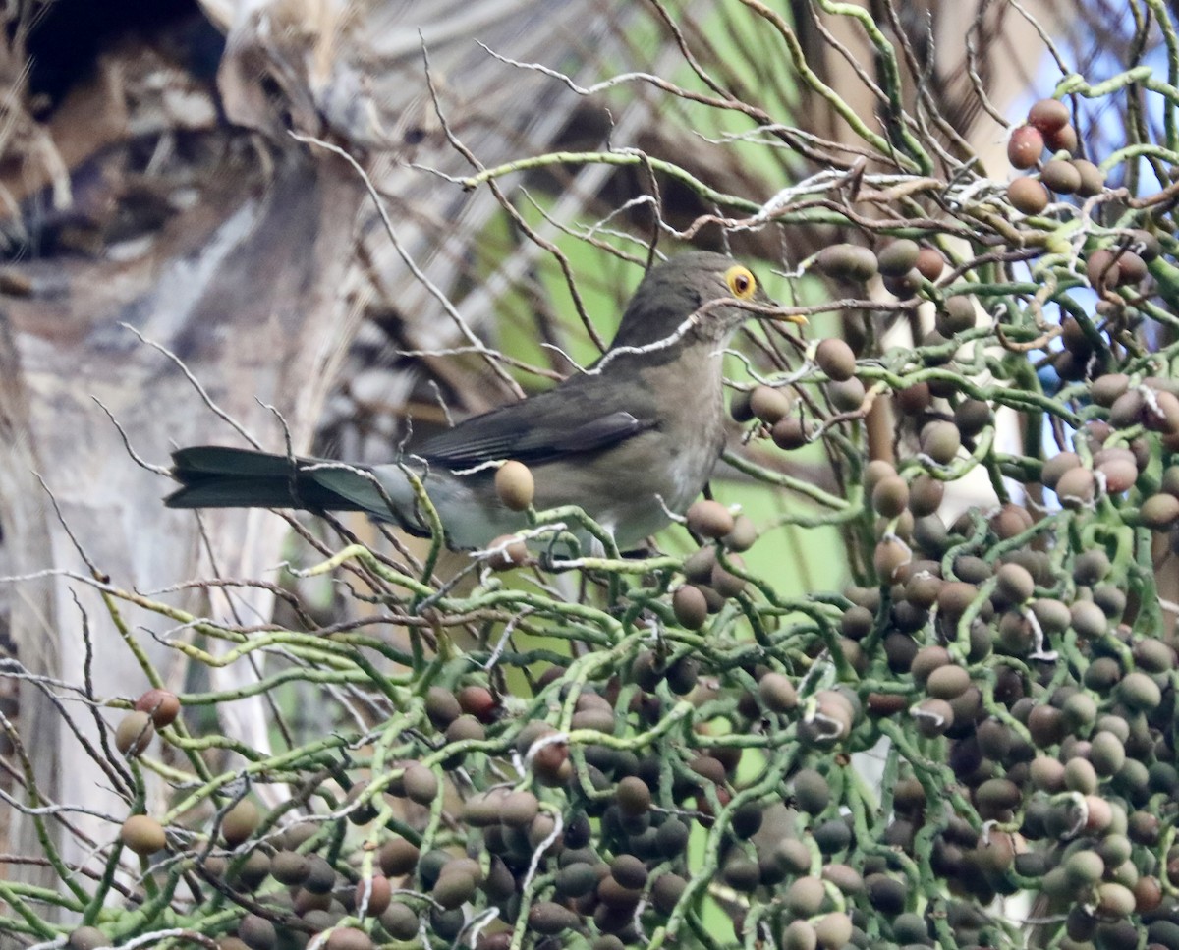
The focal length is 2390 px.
Input: How long would the gray bird be if I held it up to a ruler? Use centimetres. Number only.
Output: 22.5
Input: Edge to edge, how wide is the gray bird? Use centimetres. Number only.
Output: 6.1
